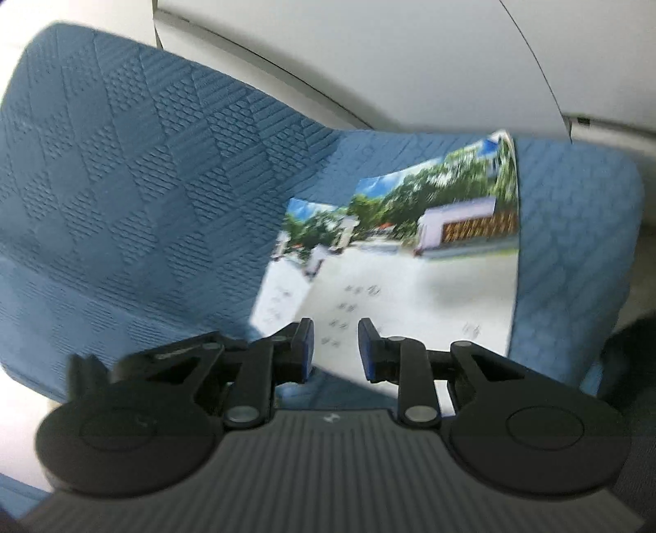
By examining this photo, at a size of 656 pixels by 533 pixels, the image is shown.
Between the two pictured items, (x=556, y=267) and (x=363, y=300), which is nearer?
(x=556, y=267)

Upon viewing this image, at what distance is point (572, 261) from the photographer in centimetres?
11.6

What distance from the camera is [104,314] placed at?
0.320 meters

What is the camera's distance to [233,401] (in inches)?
2.41

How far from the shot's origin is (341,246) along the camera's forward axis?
280mm

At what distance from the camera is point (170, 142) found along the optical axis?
0.992ft

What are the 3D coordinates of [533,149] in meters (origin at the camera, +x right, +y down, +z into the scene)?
(0.133, -0.068, 0.149)

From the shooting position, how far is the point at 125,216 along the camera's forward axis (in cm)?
30.7

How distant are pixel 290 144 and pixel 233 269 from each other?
0.579 feet

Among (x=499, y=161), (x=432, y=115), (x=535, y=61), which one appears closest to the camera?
(x=499, y=161)

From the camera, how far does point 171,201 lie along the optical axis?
1.067 ft

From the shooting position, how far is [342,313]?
253 millimetres

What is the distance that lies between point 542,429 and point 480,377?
0.023 metres

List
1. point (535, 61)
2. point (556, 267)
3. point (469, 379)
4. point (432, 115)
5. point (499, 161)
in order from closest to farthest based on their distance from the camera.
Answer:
point (469, 379) < point (556, 267) < point (499, 161) < point (535, 61) < point (432, 115)

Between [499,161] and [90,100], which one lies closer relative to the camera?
[499,161]

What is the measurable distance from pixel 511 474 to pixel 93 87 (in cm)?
43.3

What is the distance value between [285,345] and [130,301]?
1.110 feet

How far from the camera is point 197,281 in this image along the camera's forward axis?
0.371 meters

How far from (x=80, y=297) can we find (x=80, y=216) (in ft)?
0.351

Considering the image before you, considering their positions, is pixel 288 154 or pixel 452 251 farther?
pixel 288 154

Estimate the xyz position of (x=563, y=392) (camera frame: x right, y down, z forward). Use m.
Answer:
(0.060, 0.034, 0.052)

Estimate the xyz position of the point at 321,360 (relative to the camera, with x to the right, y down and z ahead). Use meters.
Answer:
(-0.002, 0.092, 0.256)

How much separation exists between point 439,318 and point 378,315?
54 mm
